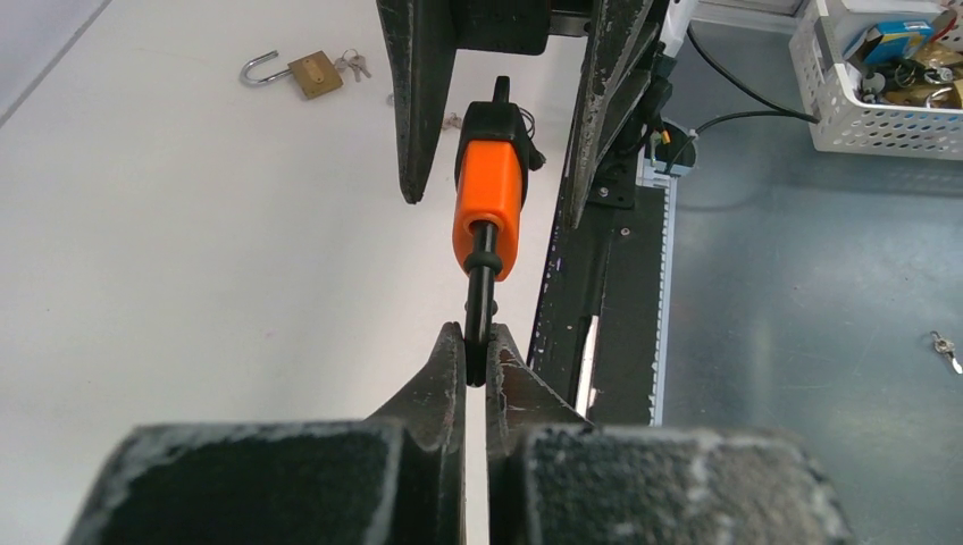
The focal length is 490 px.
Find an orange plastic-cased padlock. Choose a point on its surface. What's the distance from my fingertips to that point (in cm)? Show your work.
Where the fingertips would meet: at (478, 332), depth: about 14.9 cm
Orange plastic-cased padlock: at (490, 182), depth: about 14.0 cm
Forward = object depth - fingertip depth = 14.0 - 14.9 = -0.9 cm
Right of the fingertips: about 0.3 cm
Down from the fingertips: about -4.4 cm
Total distance = sqrt(forward^2 + right^2 + down^2) = sqrt((-0.9)^2 + 0.3^2 + (-4.4)^2) = 4.5 cm
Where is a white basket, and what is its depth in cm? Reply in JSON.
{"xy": [871, 130], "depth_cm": 54.3}
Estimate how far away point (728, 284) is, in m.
0.51
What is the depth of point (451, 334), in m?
0.13
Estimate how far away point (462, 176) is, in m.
0.14
